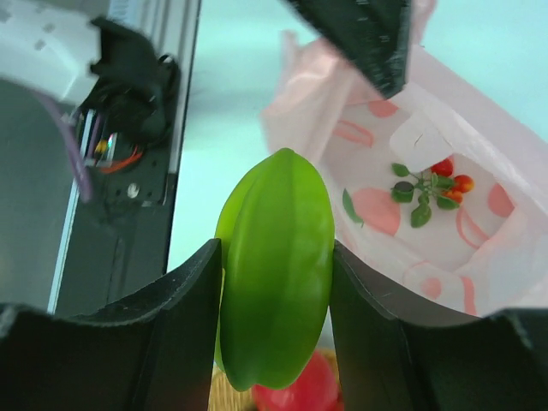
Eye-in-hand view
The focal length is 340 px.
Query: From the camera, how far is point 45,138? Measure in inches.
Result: 17.7 in
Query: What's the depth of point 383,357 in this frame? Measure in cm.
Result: 7.0 cm
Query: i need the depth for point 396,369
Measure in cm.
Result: 6.3 cm
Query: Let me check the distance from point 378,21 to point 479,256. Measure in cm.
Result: 34.0 cm
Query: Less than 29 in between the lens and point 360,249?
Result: Yes
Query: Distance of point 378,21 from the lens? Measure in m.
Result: 0.165 m
